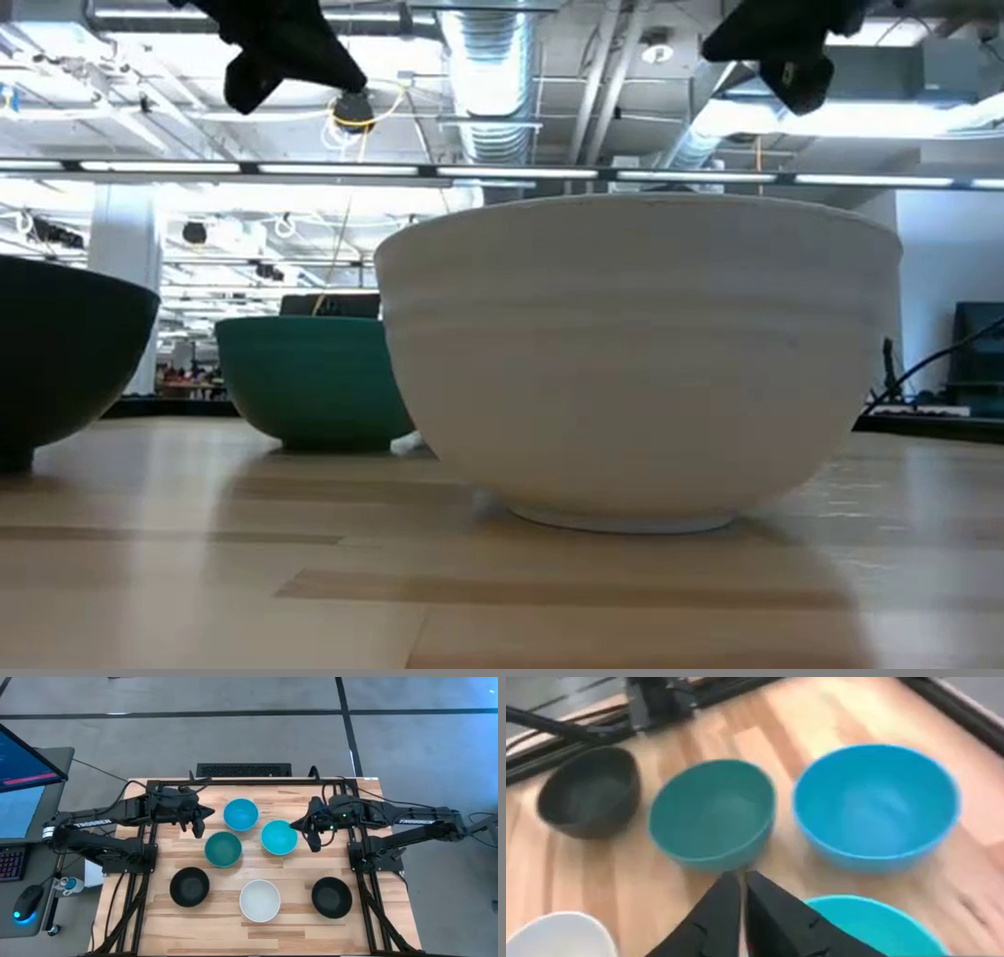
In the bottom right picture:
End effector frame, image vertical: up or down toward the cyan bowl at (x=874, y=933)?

down

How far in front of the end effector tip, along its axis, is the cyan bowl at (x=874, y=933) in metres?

around 0.154 meters

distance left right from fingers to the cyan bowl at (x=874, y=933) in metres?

0.129 meters right

